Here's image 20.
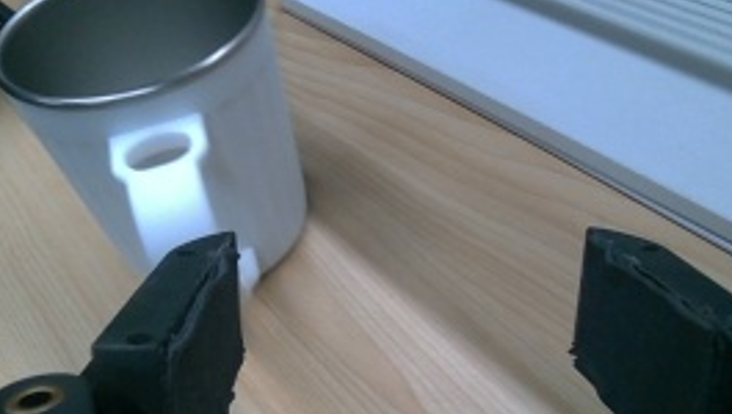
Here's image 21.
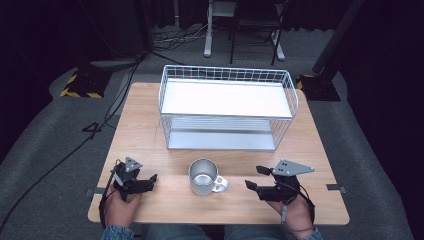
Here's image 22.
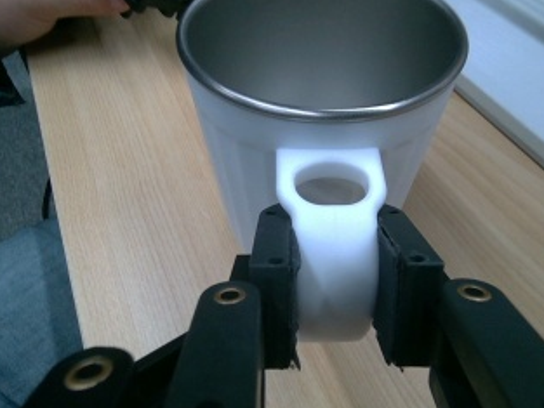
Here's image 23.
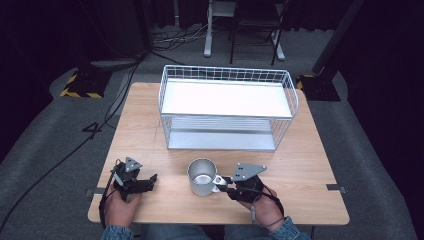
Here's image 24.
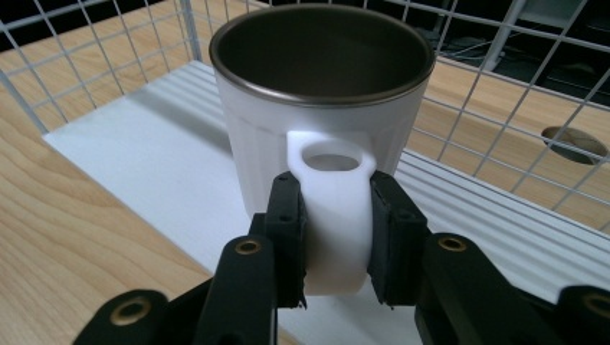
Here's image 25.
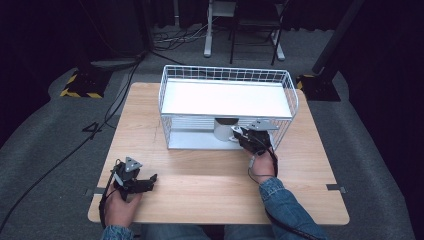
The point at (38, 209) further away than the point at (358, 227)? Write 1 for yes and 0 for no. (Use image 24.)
1
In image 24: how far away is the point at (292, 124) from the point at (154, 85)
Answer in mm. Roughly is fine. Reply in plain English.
That's roughly 247 millimetres.
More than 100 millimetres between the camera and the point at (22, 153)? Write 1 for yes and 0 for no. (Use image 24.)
1
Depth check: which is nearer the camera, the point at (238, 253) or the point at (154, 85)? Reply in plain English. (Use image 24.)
That's the point at (238, 253).
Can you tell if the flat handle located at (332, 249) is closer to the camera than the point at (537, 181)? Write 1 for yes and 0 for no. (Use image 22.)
1
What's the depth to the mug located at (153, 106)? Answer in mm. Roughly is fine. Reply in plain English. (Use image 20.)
Depth: 167 millimetres.
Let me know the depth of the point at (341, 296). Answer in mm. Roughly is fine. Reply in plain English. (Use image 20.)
Approximately 232 millimetres.
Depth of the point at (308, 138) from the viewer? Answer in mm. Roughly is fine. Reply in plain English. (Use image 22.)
Looks like 86 millimetres.
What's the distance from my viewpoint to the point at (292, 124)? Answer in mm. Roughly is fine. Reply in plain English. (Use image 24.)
89 millimetres from the camera.
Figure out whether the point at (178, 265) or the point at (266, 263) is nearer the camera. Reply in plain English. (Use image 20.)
The closer one is the point at (178, 265).
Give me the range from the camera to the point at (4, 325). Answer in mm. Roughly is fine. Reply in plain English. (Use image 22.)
About 263 millimetres.
